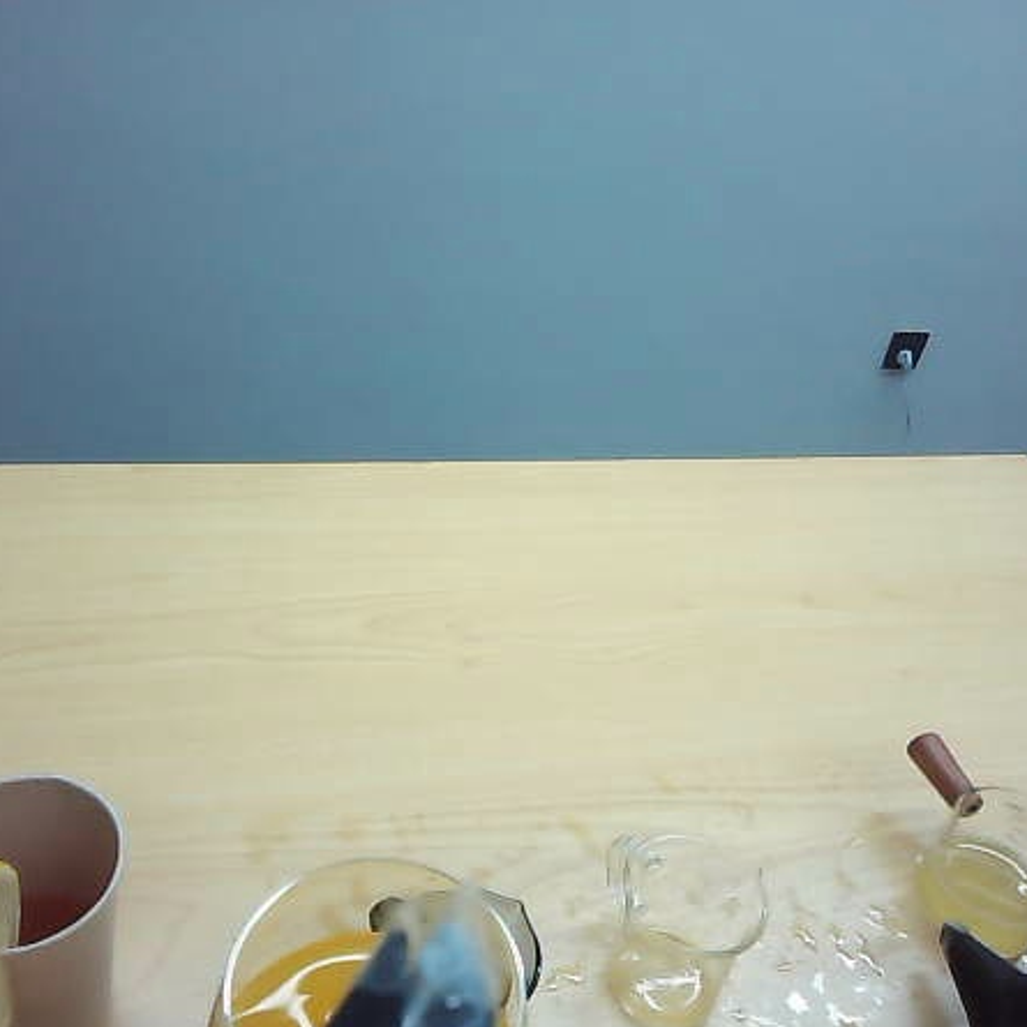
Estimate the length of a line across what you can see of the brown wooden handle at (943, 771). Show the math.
True size: about 3.7 cm
Endpoints: (917, 736), (961, 795)
Size in the image = sqrt((961 - 917)^2 + (795 - 736)^2) = 74 px
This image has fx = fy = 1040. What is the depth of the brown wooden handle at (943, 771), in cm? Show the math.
Depth = focal length * true size / size in the image = 1040 * 3.7 / 74 = 52.0 cm
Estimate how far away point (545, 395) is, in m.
2.04
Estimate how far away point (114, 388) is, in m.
1.74
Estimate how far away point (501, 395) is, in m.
2.01
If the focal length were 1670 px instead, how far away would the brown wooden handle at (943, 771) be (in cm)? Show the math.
Depth = focal length * true size / size in the image = 1670 * 3.7 / 74 = 83.5 cm
